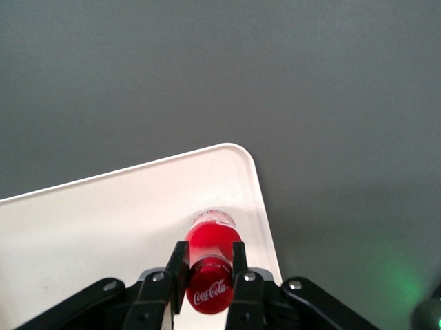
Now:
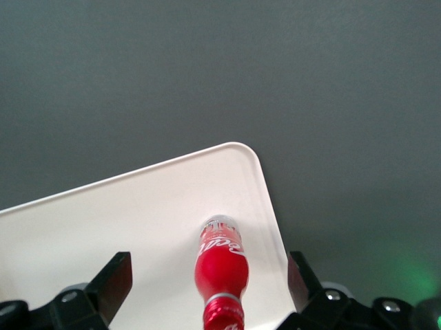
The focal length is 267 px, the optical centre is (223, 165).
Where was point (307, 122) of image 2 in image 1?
[304, 126]
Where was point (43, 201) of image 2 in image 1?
[35, 194]
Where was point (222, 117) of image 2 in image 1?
[219, 117]
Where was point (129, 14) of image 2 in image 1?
[128, 6]
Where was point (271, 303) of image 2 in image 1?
hidden
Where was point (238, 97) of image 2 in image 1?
[236, 98]
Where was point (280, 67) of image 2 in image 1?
[280, 69]
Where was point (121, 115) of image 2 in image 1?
[117, 110]
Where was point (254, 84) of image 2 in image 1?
[253, 84]
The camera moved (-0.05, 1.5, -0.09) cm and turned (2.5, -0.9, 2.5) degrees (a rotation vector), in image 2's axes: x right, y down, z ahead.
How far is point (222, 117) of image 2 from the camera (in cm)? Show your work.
Match in image 1: (219, 117)
Lens distortion: small
With the camera's turn undone = (219, 117) rotated by (-2.5, 0.9, -2.5) degrees = (221, 129)
Shift in y = 129 - 117 = 12 px
Pixels from centre = 129 - 165 = -36 px
Depth = (focal length * move down - pixels from centre * move ahead) / shift = (267 * 1.5 - (-36) * (-0.09)) / 12 = (400.5 - 3.24) / 12 = 397.26 / 12 = 33.1 cm
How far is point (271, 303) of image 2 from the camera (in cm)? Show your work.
Match in image 1: hidden, so can't triangulate
Depth ~ 36.9 cm
